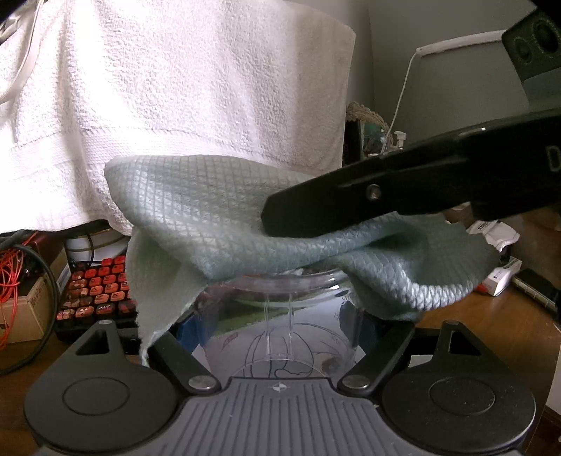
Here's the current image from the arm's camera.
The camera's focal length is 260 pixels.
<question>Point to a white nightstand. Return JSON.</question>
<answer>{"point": null}</answer>
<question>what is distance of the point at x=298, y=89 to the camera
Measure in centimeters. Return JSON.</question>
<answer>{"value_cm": 35.6}</answer>
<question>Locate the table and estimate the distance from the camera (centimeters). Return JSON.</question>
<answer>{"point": [491, 337], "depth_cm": 18.7}</answer>
